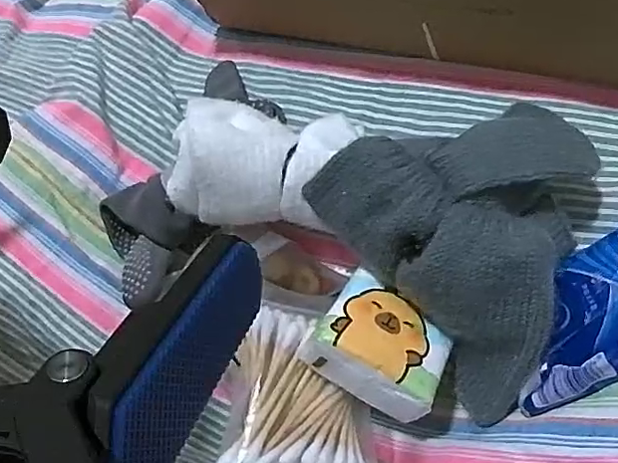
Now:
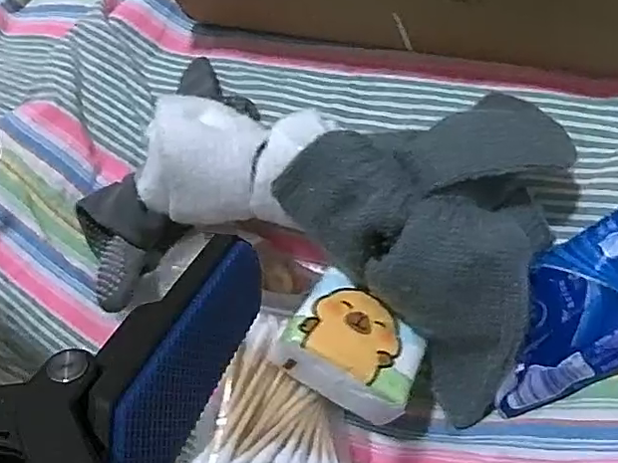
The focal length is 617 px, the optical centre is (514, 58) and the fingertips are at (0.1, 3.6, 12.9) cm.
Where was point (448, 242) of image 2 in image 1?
[478, 245]
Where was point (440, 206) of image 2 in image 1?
[471, 211]
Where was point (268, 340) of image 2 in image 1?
[298, 338]
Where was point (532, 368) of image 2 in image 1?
[556, 368]
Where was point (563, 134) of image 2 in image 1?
[587, 144]
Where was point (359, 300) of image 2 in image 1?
[388, 300]
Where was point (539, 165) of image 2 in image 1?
[565, 173]
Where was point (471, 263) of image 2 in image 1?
[501, 266]
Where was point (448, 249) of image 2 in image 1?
[478, 252]
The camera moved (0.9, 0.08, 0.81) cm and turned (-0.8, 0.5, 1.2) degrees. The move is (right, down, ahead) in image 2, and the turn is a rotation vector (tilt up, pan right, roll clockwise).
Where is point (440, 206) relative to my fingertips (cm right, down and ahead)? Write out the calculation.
Match in image 1: (471, 211)
Lens distortion: small
With the camera's turn undone = (471, 211) rotated by (0.8, -0.5, -1.2) degrees = (469, 203)
Parallax in x = 469 − 440 = 29 px
Pixels from centre = 469 − 514 = -45 px
Depth = (focal length × move right − pixels from centre × move ahead) / parallax = (617 × 0.9 − (-45) × 0.81) / 29 = (555.3 − (-36.45)) / 29 = 591.75 / 29 = 20.4 cm
Right of the camera = (x − centre x) × depth / focal length = (440 − 514) × 20.4 / 617 = -2.4 cm
Down from the camera = (y − centre y) × depth / focal length = (206 − 58) × 20.4 / 617 = 4.9 cm
Offset = (right, down, depth) − fingertips = (-2.4, 4.9, 20.4) − (0.1, 3.6, 12.9) = (-2.5, 1.3, 7.5) cm
Between the fingers? no
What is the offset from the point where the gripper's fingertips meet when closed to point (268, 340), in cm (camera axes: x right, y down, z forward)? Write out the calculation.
Match in image 1: (298, 338)
Lens distortion: too large to triangulate
Depth ≈ 19.2 cm
Right of the camera ≈ -8.8 cm
Down from the camera ≈ 10.1 cm
Offset = (right, down, depth) − fingertips = (-8.8, 10.1, 19.2) − (0.1, 3.6, 12.9) = (-8.9, 6.5, 6.3) cm
Between the fingers? no
